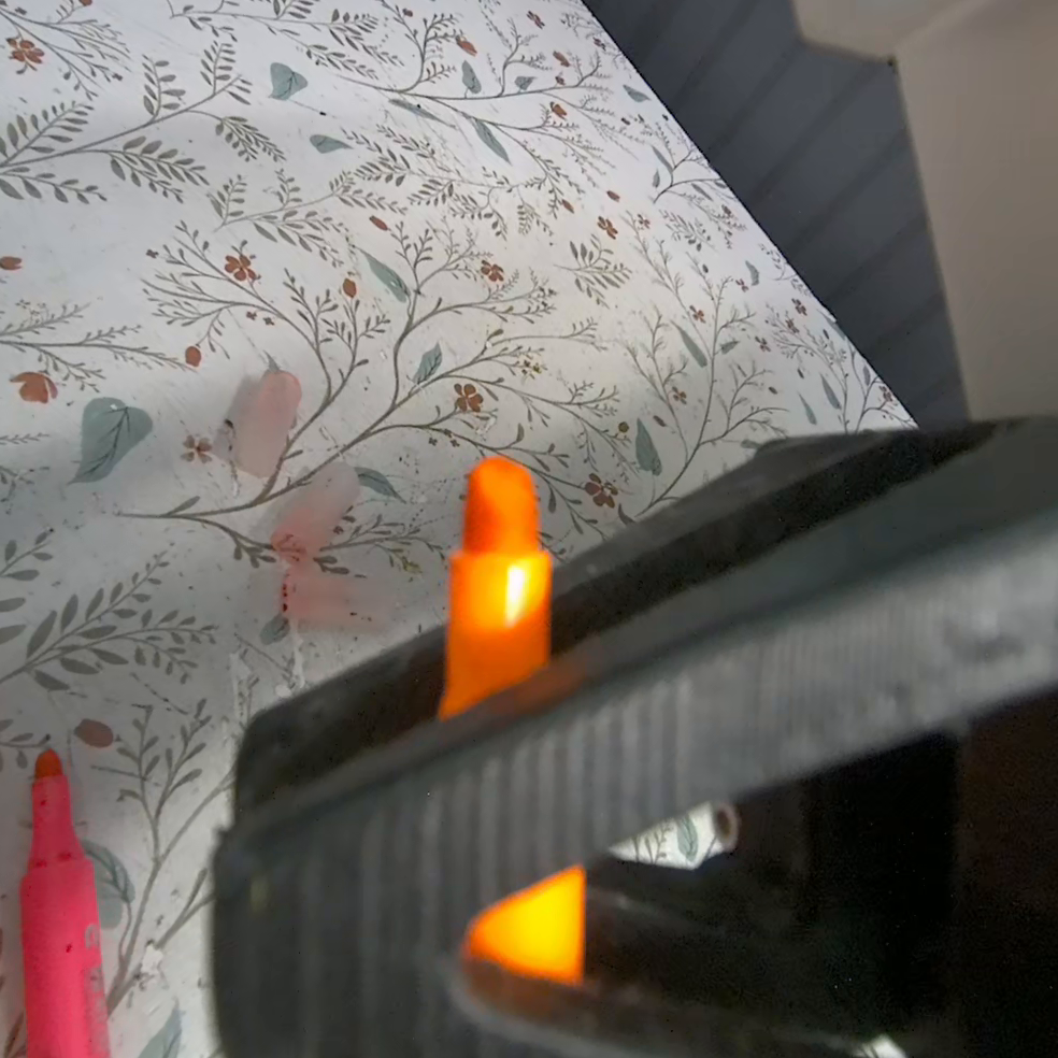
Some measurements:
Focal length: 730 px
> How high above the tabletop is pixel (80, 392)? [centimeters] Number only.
0.0
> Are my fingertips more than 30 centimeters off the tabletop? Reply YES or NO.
NO
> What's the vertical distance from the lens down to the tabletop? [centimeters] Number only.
21.3
